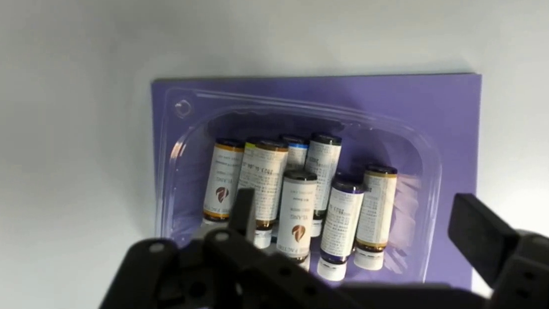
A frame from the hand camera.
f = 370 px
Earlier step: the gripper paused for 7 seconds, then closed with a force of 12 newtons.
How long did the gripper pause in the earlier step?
7 seconds

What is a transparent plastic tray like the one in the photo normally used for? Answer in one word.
Holding

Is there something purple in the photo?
Yes, there is

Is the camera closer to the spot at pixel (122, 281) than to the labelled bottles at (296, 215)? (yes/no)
Yes

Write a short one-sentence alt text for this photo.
A dark gripper hovers over small labelled bottles in a clear plastic tray on a purple sheet.

